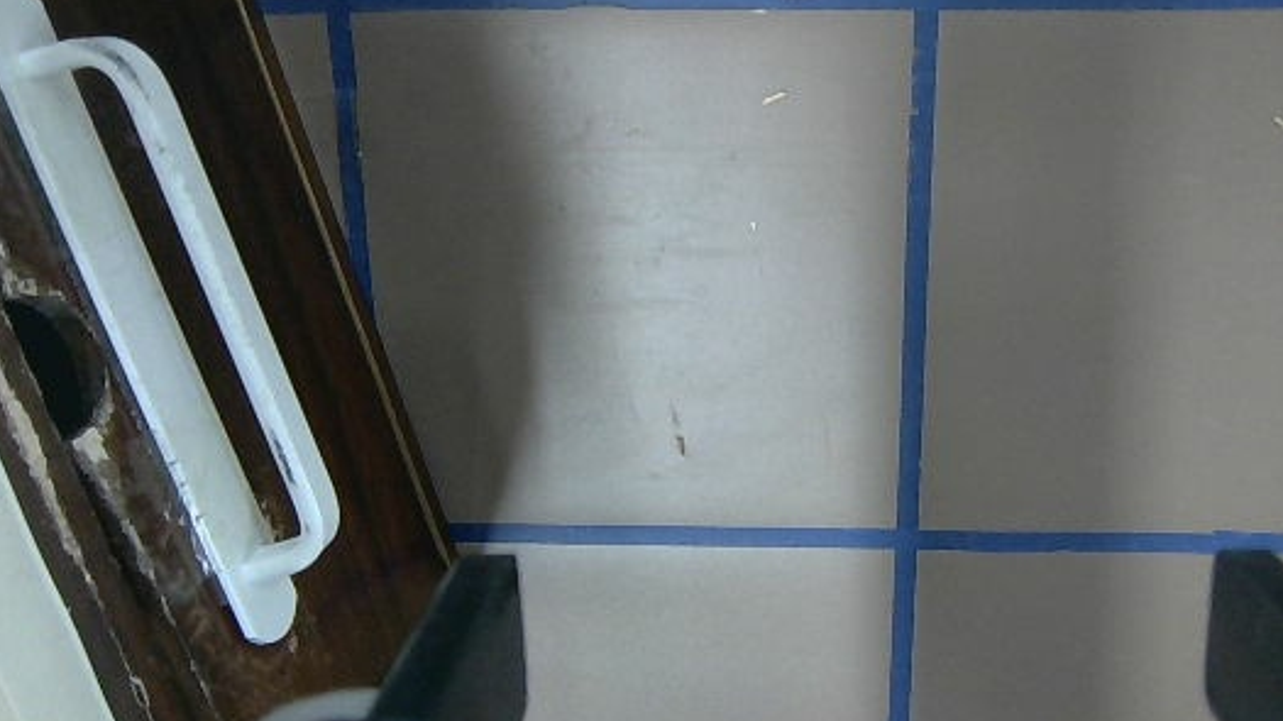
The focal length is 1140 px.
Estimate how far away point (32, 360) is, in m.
0.303
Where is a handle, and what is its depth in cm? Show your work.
Position in the image: (32, 62)
Edge pixels: (64, 41), (297, 574)
Apparent span = √((297 − 64)² + (574 − 41)²) = 582 px
True span ≈ 16.4 cm
Depth = focal length × true span ÷ apparent span = 1140 × 16.4 ÷ 582 = 32.1 cm
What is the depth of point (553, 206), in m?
0.477
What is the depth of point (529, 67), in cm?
46.2
